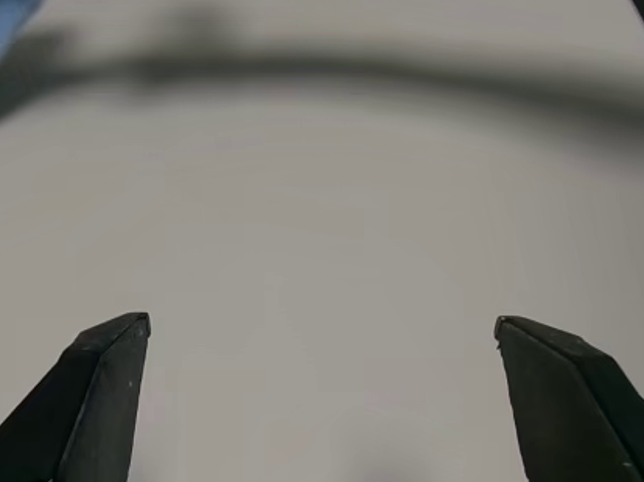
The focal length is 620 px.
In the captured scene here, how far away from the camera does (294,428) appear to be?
0.649 feet

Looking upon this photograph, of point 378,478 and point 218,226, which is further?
point 218,226

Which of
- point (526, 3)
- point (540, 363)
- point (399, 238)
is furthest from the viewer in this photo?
point (526, 3)

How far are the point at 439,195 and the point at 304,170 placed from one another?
0.065 meters

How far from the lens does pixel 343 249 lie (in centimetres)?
26.0

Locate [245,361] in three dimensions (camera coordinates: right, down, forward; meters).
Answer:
(-0.028, 0.043, 0.216)

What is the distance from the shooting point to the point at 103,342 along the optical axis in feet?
0.321

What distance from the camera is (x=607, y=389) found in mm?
92

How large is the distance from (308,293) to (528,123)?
167 mm

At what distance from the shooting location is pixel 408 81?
36.1 centimetres

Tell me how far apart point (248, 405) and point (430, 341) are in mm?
71

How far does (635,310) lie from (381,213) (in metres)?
0.106

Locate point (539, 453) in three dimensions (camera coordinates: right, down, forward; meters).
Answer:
(0.036, 0.036, 0.104)

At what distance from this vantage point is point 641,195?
295 mm

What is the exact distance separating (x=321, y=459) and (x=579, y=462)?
112mm

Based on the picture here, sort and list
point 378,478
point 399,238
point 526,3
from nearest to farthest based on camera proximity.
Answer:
1. point 378,478
2. point 399,238
3. point 526,3

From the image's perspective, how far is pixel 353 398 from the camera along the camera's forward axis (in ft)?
0.679

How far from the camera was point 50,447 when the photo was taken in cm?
7.3

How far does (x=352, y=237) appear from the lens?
266 millimetres

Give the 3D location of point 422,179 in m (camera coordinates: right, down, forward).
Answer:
(0.047, -0.029, 0.297)

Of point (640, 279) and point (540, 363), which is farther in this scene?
point (640, 279)

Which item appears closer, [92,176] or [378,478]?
[378,478]
